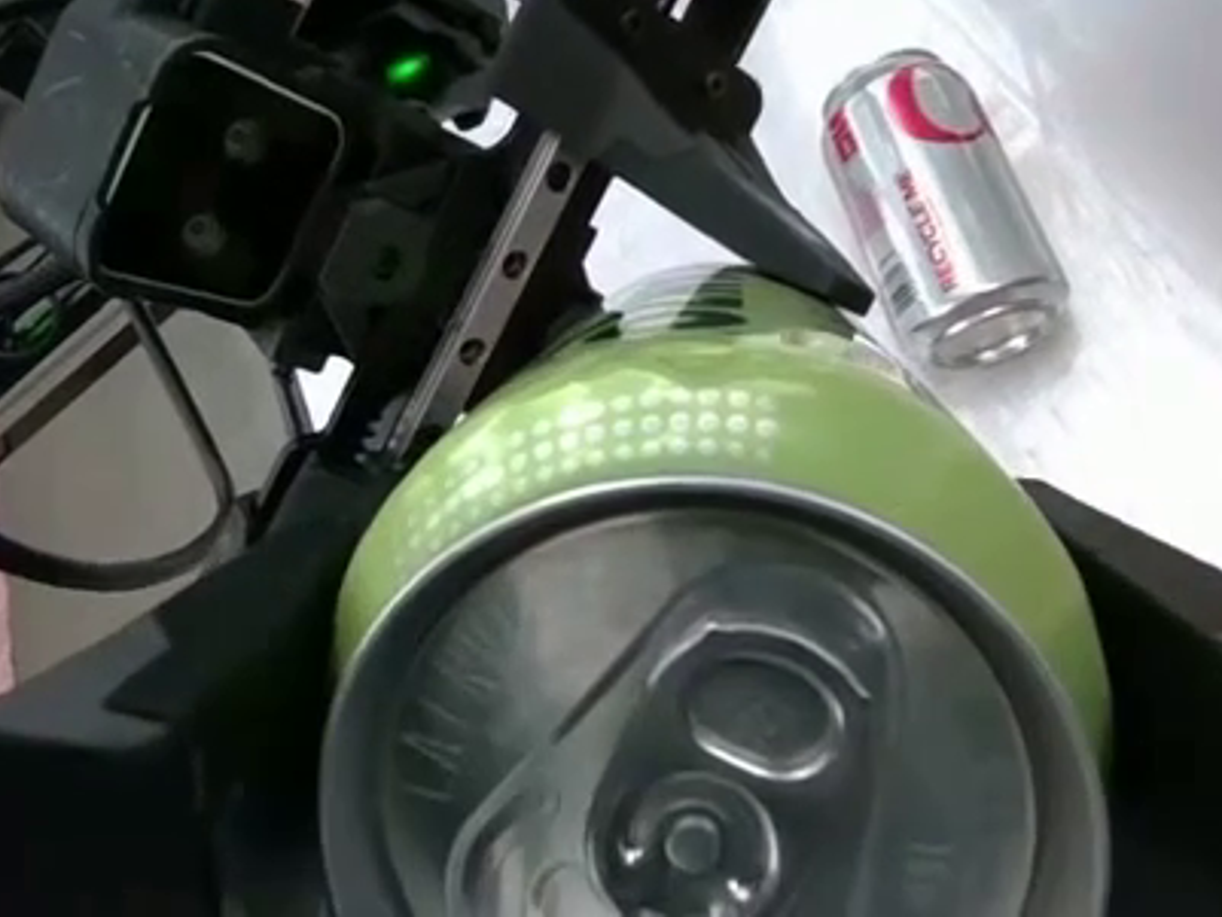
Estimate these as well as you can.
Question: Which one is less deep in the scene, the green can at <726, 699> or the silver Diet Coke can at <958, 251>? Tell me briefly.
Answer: That's the green can.

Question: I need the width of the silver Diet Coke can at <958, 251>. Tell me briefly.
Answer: Just about 6.3 cm.

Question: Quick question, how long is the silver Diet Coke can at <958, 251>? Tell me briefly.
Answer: 12.9 cm.

